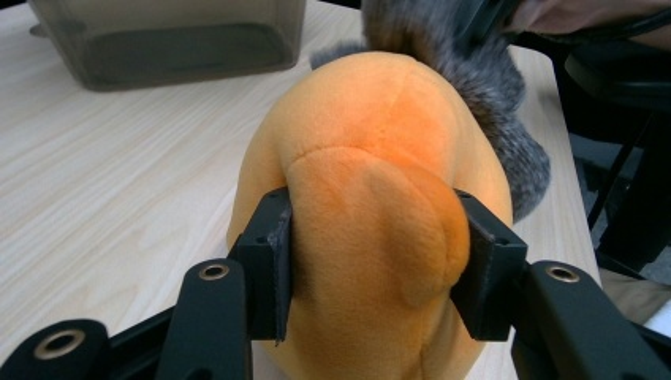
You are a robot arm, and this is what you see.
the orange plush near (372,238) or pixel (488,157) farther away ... pixel (488,157)
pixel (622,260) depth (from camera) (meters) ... 0.434
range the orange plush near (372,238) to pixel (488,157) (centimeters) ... 6.1
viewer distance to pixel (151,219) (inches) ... 7.9
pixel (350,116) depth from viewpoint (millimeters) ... 88
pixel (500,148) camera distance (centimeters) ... 14.5
